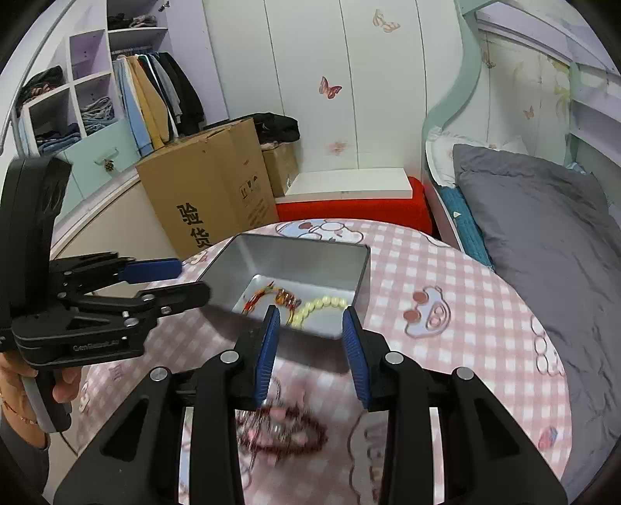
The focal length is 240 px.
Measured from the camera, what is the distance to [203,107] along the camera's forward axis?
1.111 m

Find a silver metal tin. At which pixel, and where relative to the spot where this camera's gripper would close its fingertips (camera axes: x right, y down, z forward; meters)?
(295, 253), offset (-0.015, -0.037, 0.109)

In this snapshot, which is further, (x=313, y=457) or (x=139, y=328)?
(x=313, y=457)

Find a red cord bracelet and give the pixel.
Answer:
(268, 297)

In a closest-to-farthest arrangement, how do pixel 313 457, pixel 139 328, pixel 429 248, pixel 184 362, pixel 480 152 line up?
pixel 139 328, pixel 313 457, pixel 184 362, pixel 429 248, pixel 480 152

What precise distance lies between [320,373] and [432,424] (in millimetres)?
106

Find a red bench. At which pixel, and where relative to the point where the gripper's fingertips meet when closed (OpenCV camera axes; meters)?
[349, 206], offset (0.187, -0.254, 0.965)

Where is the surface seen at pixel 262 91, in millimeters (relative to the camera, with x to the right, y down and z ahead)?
(-259, -900, 1102)

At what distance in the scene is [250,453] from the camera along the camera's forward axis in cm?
13.5

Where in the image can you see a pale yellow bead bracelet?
(318, 307)

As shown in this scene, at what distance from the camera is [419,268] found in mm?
256

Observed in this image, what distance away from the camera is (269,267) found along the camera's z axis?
0.270 m

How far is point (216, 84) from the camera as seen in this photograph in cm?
104.8

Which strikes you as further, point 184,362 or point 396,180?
point 396,180

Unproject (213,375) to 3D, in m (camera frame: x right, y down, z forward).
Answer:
(-0.030, 0.039, 0.065)

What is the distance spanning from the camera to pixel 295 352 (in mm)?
179

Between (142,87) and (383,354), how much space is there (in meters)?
1.295

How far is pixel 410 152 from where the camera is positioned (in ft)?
3.893

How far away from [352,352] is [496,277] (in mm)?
241

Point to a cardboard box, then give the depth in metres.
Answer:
(206, 198), 0.789 metres

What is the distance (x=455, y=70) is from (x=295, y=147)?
1036 mm

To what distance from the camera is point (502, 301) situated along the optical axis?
19.6cm
